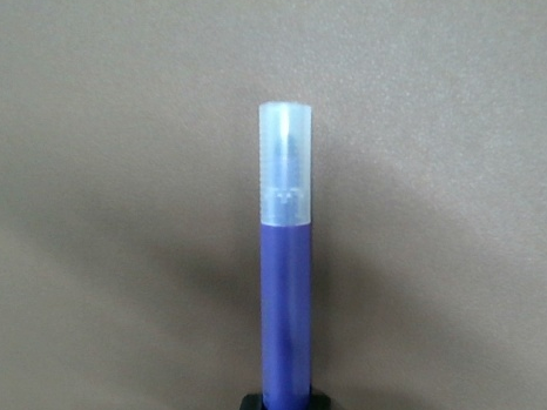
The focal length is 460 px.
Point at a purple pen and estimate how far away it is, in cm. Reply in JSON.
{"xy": [284, 121], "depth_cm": 12.2}
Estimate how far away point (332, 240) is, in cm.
14.0
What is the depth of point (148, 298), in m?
0.147
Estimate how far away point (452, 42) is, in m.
0.127
